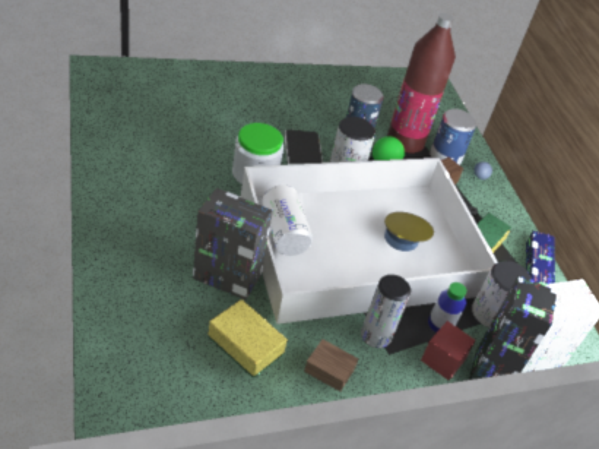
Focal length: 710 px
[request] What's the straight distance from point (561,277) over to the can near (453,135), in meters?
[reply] 0.37m
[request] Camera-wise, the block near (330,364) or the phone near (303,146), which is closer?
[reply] the block
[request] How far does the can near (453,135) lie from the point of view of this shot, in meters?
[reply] 1.47m
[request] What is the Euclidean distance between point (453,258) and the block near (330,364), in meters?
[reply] 0.37m
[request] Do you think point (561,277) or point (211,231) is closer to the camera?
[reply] point (211,231)
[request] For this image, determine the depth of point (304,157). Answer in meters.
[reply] 1.47m
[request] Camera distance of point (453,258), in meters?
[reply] 1.34m
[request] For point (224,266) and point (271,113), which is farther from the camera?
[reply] point (271,113)
